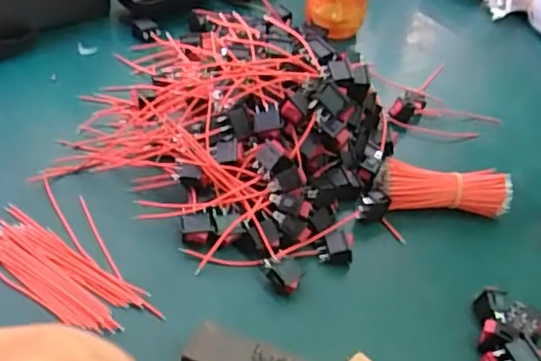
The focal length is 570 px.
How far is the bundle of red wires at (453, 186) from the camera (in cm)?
43.9
